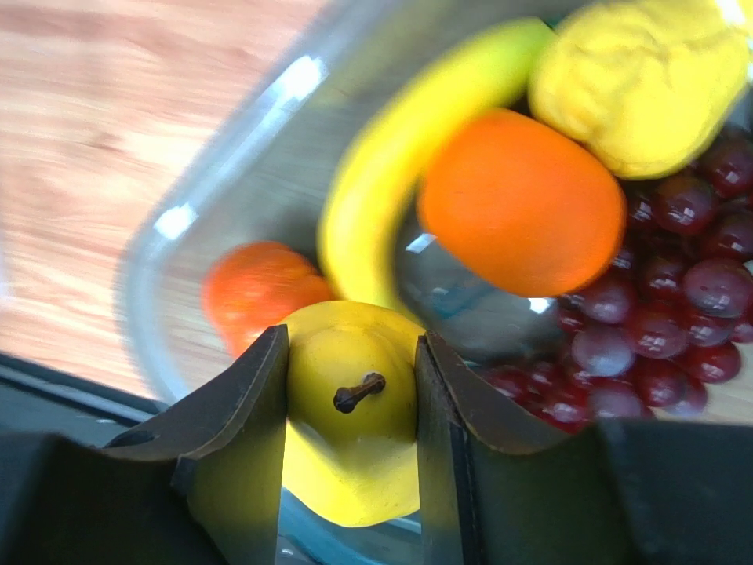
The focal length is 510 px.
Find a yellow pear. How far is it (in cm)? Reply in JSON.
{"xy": [354, 399], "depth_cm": 12.0}
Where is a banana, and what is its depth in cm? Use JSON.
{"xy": [409, 142], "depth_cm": 20.8}
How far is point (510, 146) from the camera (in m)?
0.169
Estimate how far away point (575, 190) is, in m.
0.165
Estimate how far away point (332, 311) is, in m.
0.148
